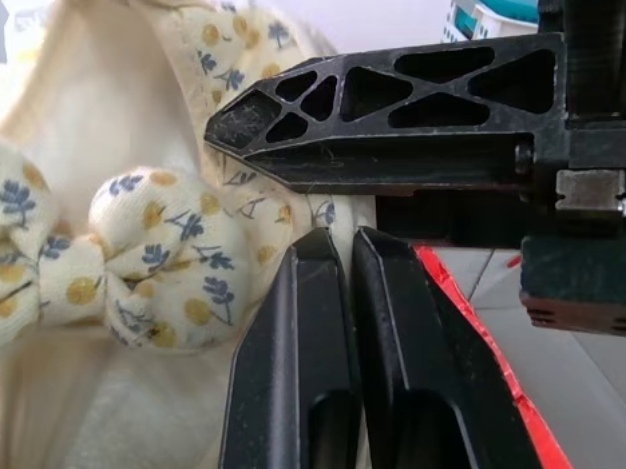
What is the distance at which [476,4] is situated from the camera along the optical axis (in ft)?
2.11

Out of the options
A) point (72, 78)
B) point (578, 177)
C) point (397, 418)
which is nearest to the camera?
point (397, 418)

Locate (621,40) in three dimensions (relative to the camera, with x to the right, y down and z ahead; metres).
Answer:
(0.044, -0.028, 0.075)

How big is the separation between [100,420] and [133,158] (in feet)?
0.19

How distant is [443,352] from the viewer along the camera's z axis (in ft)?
0.21

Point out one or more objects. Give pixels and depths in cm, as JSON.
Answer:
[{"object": "small cream shoe", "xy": [126, 247], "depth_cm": 8.7}]

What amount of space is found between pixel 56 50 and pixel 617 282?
119 mm

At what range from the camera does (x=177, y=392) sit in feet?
0.34

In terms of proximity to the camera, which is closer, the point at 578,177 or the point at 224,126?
the point at 578,177

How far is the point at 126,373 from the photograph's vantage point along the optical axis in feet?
0.35

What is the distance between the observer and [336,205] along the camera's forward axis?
0.336ft

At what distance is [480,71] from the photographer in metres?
0.10

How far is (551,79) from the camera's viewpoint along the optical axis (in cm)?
9.4

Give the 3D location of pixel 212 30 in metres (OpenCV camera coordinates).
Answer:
(-0.023, -0.046, 0.116)

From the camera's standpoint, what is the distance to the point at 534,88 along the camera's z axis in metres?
0.10

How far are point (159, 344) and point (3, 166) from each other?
0.128ft

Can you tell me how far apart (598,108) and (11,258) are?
94 mm
